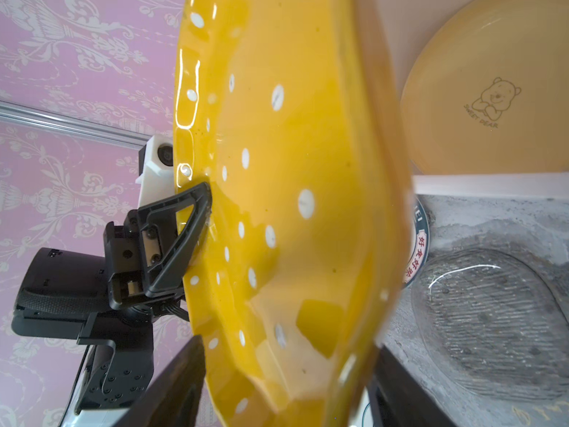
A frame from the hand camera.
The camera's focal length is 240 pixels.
<question>What depth does the camera see the spot at (x=89, y=360) at? Reply in plain English.</question>
<answer>Looks like 257 mm.</answer>
<question>How far back from the lens is the spot at (x=502, y=42)? Reply in plain English.</question>
<answer>That's 269 mm.</answer>
<question>closer to camera: the spot at (x=433, y=262) or the spot at (x=553, y=329)? Reply in plain English.</question>
<answer>That's the spot at (x=553, y=329).</answer>
<question>Do you think the spot at (x=458, y=217) or the spot at (x=167, y=20) is closer to the camera? Reply in plain English.</question>
<answer>The spot at (x=458, y=217) is closer.</answer>
<question>does the camera sit more than 200 mm from the spot at (x=526, y=217)</question>
<answer>yep</answer>
